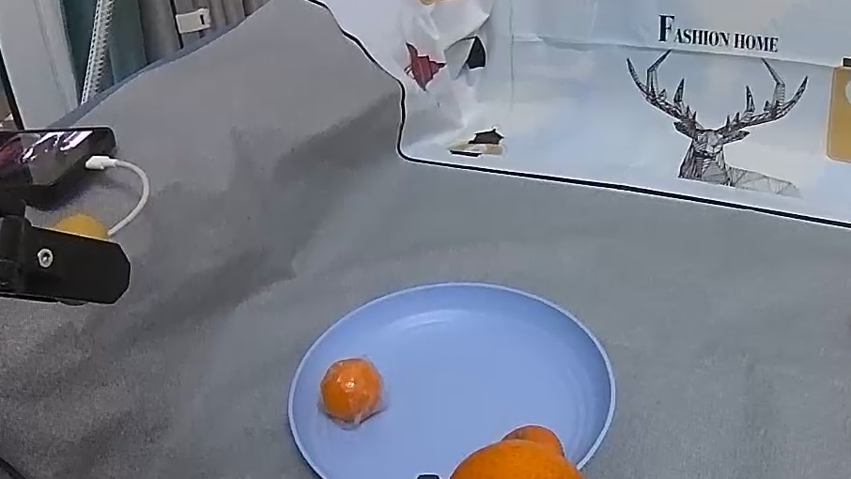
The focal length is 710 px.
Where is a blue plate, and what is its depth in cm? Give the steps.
Pixel: (473, 360)
Edges: (291, 427), (604, 351)
Apparent span = sqrt((604 - 291)^2 + (427 - 351)^2) = 322 px
Real span: about 19.9 cm
Distance = focal length * real span / apparent span = 710 * 19.9 / 322 = 43.9 cm
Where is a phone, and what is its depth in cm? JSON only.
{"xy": [40, 165], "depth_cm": 36.2}
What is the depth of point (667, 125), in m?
0.72
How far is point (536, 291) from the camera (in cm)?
53.2
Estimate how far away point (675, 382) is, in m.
0.46
